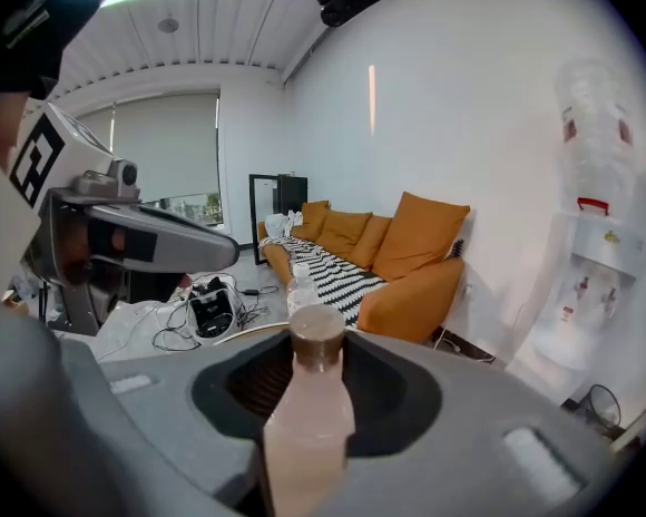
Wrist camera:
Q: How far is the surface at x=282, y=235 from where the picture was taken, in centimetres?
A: 179.1 cm
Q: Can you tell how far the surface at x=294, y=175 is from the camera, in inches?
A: 89.3 in
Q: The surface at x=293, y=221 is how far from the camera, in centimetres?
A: 184.5 cm
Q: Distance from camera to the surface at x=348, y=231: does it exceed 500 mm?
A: Yes
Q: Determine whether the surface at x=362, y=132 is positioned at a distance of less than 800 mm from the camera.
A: No
